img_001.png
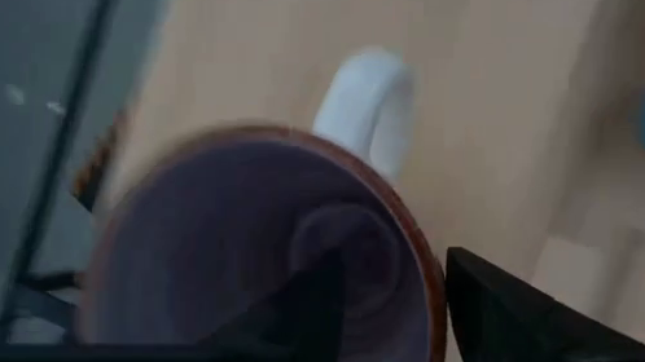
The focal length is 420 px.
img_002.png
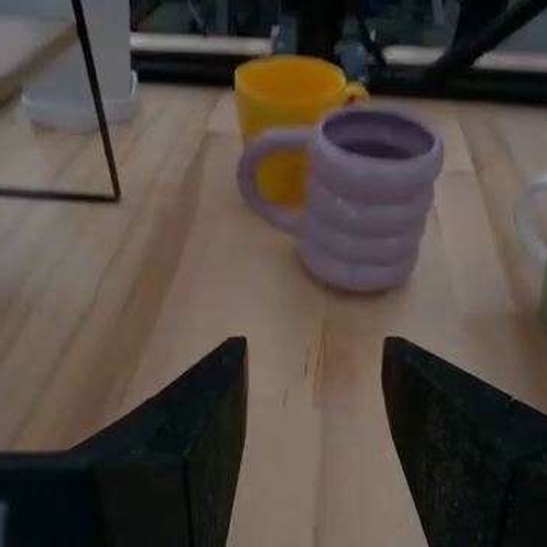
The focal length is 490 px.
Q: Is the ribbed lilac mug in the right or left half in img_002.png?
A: right
